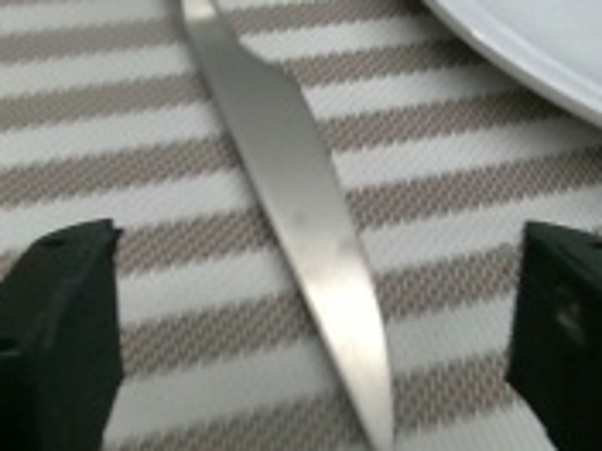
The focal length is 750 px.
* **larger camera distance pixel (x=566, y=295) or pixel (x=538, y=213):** pixel (x=538, y=213)
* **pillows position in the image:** not in this picture
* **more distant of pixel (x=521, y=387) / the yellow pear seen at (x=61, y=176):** no yellow pear in this image
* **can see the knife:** yes
